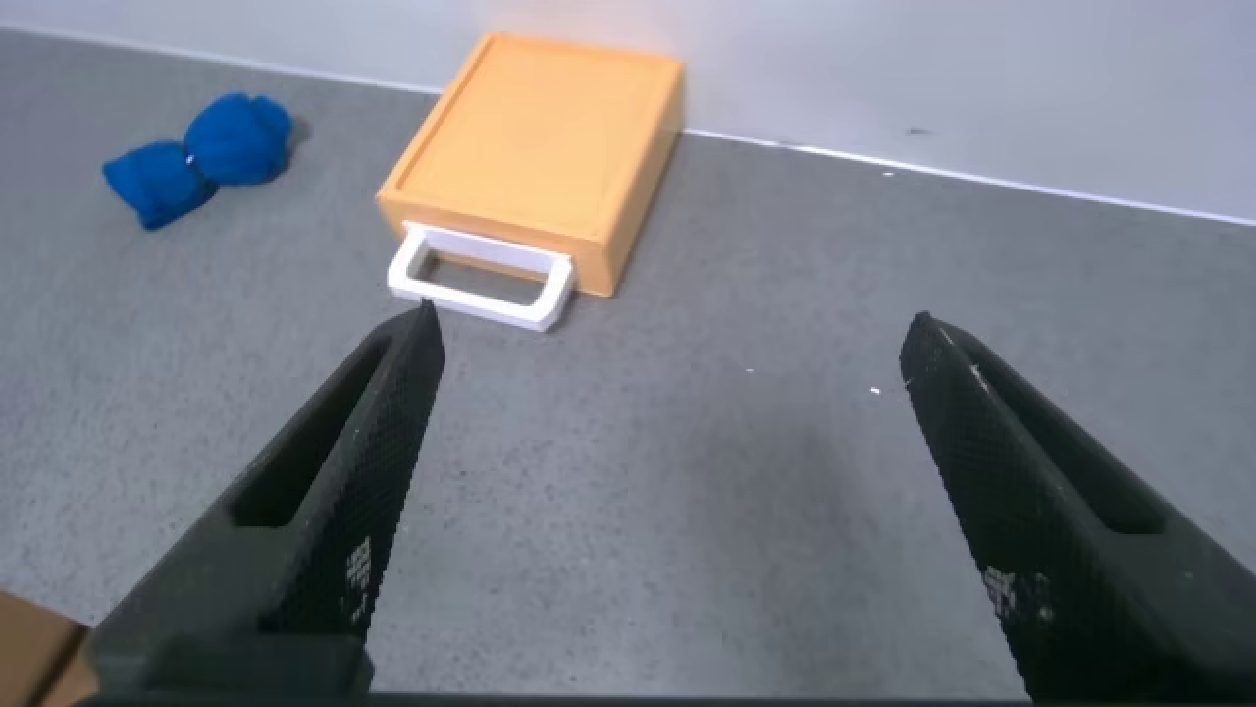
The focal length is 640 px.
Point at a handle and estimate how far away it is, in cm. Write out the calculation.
Position in the image: (428, 238)
Edge pixels: (472, 314), (489, 237)
Apparent span = √((489 − 472)² + (314 − 237)²) = 79 px
Actual span ≈ 6.5 cm
Depth = focal length × actual span / apparent span = 640 × 6.5 / 79 = 52.7 cm
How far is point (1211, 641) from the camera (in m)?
0.06
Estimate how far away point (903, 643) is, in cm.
39.1
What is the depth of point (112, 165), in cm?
59.5
